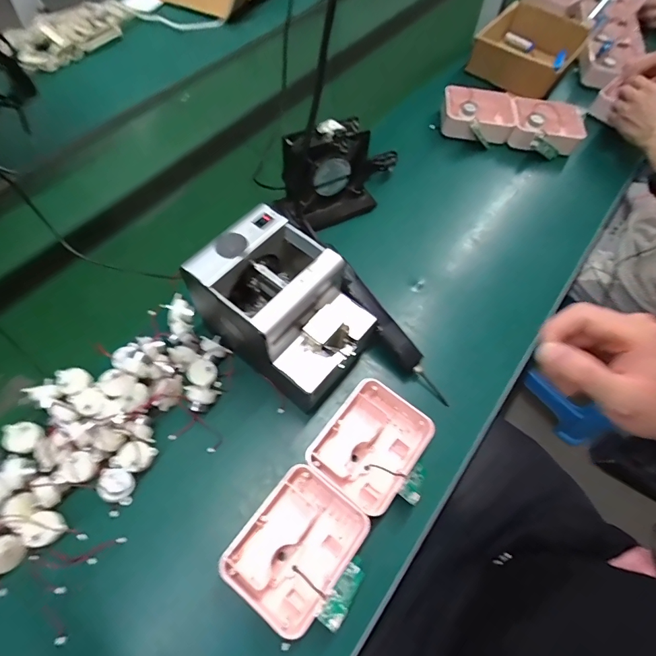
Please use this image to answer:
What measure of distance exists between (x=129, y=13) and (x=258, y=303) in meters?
0.90

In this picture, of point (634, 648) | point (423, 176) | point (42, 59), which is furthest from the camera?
point (42, 59)

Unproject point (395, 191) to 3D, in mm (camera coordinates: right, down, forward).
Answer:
(118, -237, 673)

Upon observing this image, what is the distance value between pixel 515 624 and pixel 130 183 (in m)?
1.07

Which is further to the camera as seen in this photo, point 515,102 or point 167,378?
point 515,102

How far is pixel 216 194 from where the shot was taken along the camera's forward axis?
831 millimetres

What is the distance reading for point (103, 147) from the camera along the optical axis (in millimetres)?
871

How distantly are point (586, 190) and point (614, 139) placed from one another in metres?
0.11

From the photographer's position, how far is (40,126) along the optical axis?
0.83 metres

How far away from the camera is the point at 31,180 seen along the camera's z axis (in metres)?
0.86

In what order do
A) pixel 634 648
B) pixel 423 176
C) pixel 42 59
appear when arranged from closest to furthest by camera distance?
pixel 634 648
pixel 423 176
pixel 42 59

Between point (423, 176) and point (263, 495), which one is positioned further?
point (423, 176)

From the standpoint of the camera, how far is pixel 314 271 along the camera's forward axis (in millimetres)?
406

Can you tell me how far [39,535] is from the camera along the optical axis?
0.38 meters

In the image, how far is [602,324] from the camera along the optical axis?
267 millimetres

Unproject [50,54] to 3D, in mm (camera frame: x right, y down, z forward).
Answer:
(-592, -582, 823)

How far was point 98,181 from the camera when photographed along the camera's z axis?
905 millimetres

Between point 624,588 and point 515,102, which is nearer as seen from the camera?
point 624,588

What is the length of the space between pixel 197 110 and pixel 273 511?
2.623 ft

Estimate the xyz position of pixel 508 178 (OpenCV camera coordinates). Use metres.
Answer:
(0.325, -0.268, 0.695)

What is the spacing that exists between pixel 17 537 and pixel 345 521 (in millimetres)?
332

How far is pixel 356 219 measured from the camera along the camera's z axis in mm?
630

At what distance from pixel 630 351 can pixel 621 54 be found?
0.81 meters
